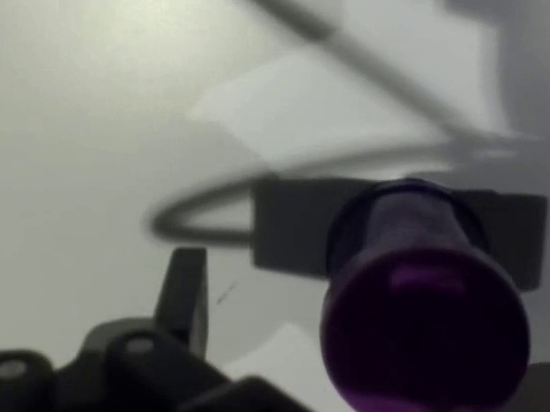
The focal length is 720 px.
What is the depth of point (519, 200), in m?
0.203
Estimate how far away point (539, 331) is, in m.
0.214
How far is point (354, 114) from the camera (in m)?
0.202
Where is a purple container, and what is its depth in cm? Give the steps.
Pixel: (423, 315)
Opposite edges: (324, 305), (521, 305)
Apparent span = 521 - 324 = 197 px
Physical span ≈ 4.2 cm
Depth = focal length · physical span / apparent span = 720 · 4.2 / 197 = 15.4 cm
